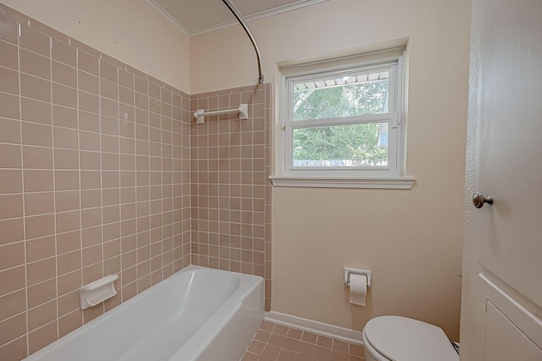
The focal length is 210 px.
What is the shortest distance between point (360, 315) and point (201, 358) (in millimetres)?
1082

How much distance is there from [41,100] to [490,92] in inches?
67.2

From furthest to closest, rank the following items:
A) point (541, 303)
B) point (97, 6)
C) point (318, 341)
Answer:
point (318, 341) → point (97, 6) → point (541, 303)

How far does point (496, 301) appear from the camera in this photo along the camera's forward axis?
0.51 metres

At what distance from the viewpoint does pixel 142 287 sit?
1534mm

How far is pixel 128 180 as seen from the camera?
1.43 meters

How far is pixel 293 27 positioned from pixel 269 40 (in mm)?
201

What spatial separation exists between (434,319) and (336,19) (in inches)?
82.2

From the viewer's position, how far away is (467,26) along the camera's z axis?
123cm

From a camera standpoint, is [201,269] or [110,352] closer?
[110,352]

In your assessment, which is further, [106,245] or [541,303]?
[106,245]

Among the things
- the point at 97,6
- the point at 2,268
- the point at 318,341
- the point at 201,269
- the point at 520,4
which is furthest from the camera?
the point at 201,269

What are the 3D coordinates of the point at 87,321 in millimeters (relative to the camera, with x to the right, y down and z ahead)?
(-1033, 792, 1203)

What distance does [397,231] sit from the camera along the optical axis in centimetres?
140

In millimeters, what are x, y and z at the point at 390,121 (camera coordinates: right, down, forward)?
(832, -413, 1490)

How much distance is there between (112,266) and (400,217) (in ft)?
6.08

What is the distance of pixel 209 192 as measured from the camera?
191cm

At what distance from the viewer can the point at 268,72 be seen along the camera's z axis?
168 cm

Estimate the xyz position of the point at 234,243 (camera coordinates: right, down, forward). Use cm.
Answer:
(-31, 54, 183)

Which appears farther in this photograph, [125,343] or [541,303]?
[125,343]

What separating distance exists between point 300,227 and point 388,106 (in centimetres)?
108

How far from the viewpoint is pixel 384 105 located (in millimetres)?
1527

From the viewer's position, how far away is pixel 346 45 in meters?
1.47
